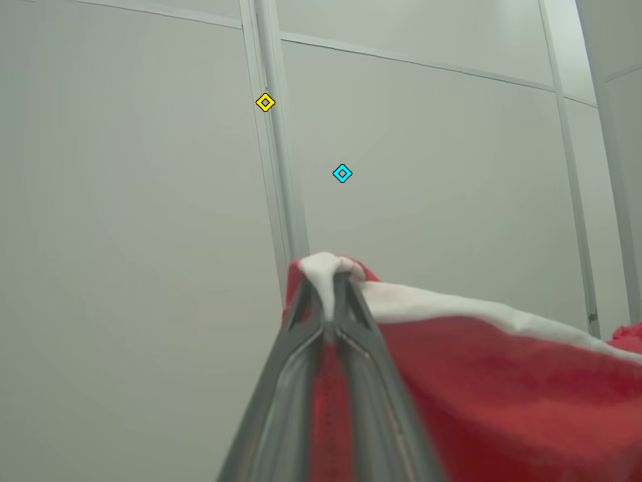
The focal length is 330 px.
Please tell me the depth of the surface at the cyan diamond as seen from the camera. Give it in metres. 0.666
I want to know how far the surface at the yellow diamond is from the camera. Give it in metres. 0.602
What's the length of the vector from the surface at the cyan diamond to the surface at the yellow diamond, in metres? 0.193
